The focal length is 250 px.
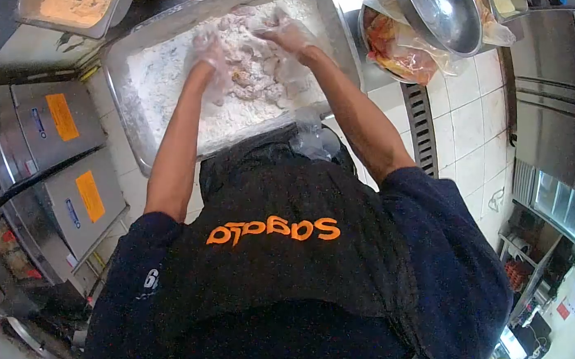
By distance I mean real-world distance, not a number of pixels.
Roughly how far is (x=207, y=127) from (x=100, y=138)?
99.6cm

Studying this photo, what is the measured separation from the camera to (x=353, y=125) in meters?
0.404

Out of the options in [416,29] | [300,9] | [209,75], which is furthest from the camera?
[300,9]

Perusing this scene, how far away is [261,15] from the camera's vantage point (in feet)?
1.580

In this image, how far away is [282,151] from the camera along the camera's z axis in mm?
385

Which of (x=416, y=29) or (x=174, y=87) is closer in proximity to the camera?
(x=416, y=29)

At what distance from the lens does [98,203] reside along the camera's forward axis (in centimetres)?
97.8

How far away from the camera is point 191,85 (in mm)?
404

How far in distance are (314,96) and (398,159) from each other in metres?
0.307

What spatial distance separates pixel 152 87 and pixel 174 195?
1.046ft

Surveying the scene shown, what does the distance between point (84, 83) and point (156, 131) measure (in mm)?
1184

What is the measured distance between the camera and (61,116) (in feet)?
2.619

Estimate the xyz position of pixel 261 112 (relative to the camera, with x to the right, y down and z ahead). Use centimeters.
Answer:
(-5.9, -15.5, 56.6)

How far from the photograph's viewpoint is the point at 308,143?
0.378m

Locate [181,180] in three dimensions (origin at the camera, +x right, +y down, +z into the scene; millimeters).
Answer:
(-173, 4, 387)

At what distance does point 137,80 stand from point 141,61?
4.7cm

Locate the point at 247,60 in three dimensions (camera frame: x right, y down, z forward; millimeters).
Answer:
(-82, -253, 490)

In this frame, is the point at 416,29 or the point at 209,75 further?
the point at 209,75

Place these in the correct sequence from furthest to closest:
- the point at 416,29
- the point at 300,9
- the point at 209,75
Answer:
the point at 300,9 > the point at 209,75 > the point at 416,29

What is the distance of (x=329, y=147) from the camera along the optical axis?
367 millimetres

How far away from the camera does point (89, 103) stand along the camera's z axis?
1081 mm

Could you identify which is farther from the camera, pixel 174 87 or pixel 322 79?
pixel 174 87

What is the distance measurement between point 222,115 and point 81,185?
0.843 metres
